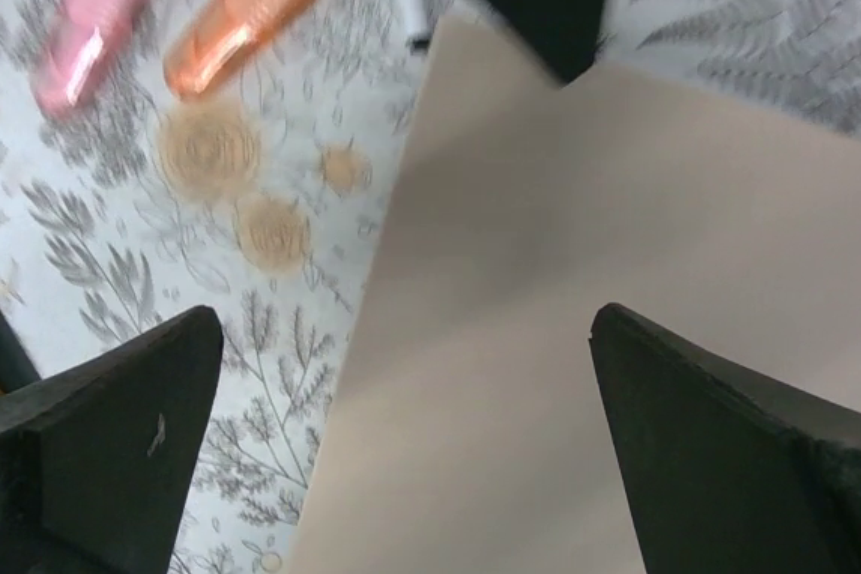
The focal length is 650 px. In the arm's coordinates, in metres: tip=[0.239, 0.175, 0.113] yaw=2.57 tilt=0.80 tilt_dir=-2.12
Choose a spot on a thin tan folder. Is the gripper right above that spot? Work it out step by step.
Thin tan folder: at (825, 254)
Where the gripper would land: (414, 264)
Error right in the picture ≈ 0.159 m
Error up in the picture ≈ 0.005 m
Picture right, in the arm's axes = (cos(yaw), sin(yaw)) = (cos(2.57), sin(2.57)) = (-0.841, 0.541)
Picture up, in the arm's axes = (-sin(yaw), cos(yaw)) = (-0.541, -0.841)
Move = error right × picture right + error up × picture up = 0.159 × (-0.841, 0.541) + 0.005 × (-0.541, -0.841) = (-0.136, 0.082) m
New position = tip + move = (0.239, 0.175) + (-0.136, 0.082) = (0.103, 0.257) m
Length of the move = √((-0.136)² + 0.082²) = 0.159 m
Lined up (within 0.02 m)? 0.159 ≥ 0.02, so no
